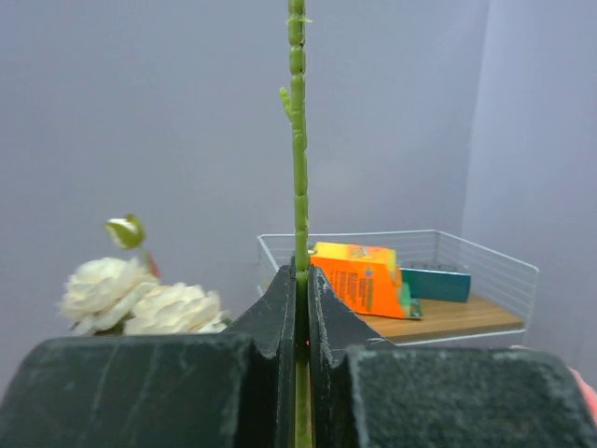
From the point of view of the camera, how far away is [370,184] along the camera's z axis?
60.4 cm

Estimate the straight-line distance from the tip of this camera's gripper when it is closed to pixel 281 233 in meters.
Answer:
0.43

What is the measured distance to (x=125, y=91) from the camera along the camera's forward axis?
0.48 m

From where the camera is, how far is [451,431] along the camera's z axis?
1.14 inches

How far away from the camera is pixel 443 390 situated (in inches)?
1.22

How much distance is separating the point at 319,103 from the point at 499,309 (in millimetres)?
382

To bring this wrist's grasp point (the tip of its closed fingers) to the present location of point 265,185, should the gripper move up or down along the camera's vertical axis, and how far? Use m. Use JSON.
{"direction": "up", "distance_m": 0.085}

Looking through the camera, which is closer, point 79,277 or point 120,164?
point 79,277

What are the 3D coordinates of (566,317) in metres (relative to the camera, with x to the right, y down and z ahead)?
(0.340, 0.115, 0.472)

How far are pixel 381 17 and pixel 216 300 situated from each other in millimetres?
498

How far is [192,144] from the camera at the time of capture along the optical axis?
51.8cm

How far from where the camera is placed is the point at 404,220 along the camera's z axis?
634 millimetres

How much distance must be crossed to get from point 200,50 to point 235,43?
5.0 centimetres

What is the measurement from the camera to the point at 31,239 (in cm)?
48.8

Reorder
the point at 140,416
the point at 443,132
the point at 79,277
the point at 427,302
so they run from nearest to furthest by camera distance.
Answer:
the point at 140,416
the point at 79,277
the point at 427,302
the point at 443,132

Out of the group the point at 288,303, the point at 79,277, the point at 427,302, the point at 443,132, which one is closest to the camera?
the point at 288,303

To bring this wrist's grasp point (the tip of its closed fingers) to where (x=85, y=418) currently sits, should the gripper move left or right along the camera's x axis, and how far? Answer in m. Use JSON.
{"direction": "left", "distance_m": 0.017}

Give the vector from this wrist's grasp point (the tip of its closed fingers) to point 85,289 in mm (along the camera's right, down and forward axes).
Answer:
(-156, 25, 110)

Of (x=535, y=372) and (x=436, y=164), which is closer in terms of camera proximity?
(x=535, y=372)

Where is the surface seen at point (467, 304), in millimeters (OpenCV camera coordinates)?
(212, 98, 478)

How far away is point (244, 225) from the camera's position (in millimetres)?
562

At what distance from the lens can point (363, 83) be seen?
0.57m

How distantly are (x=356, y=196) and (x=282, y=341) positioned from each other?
540 millimetres

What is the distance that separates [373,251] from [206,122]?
292 millimetres

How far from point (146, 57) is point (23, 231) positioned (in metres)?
0.28

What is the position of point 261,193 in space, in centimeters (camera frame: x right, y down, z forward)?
(-6.7, -5.5, 55.9)
